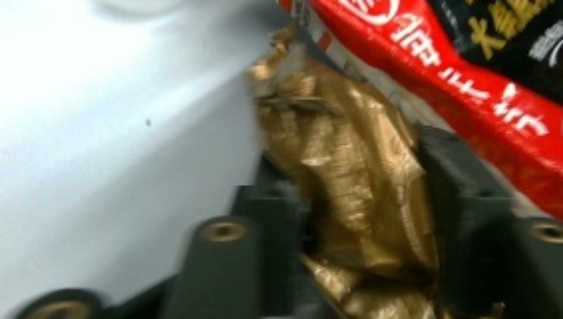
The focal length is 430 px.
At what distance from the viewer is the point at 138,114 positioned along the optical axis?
14.3cm

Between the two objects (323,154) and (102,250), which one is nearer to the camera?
(323,154)

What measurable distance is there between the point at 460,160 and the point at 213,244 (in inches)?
1.94

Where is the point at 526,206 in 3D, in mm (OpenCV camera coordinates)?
(65, 13, 110)

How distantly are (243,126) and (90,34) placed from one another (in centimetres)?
6.2

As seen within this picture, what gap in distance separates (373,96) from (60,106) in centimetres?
9.9

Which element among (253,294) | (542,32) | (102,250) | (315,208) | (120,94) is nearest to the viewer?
(253,294)

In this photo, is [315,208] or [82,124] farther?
[82,124]

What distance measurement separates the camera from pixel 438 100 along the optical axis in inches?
4.64

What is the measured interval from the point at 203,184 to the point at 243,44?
60mm

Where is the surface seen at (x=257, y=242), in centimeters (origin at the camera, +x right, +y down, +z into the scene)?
(-0.3, 1.3, 6.7)

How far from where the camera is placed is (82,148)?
0.13m

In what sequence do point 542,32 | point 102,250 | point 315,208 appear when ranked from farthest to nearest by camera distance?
point 542,32 > point 102,250 > point 315,208

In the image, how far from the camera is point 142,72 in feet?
0.49

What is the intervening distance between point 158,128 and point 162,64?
0.03 meters

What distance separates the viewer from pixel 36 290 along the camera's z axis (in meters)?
0.11

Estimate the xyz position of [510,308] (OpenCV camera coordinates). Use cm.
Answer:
(3.7, 2.4, 6.7)

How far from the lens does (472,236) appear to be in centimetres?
7.1

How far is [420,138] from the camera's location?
9.1cm

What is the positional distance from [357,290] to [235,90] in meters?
0.09

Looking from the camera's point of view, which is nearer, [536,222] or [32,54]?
[536,222]

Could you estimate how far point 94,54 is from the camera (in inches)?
5.89

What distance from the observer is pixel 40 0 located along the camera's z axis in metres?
0.16
